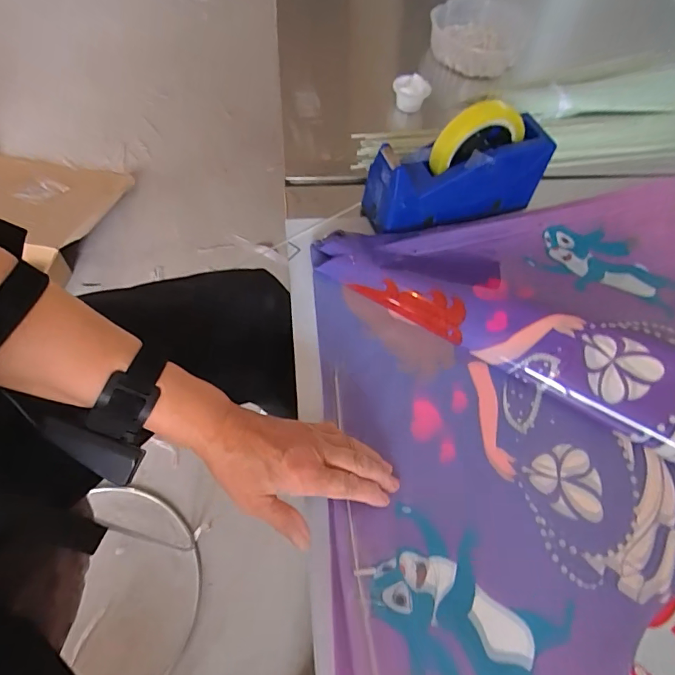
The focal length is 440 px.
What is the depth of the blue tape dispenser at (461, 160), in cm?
50.3
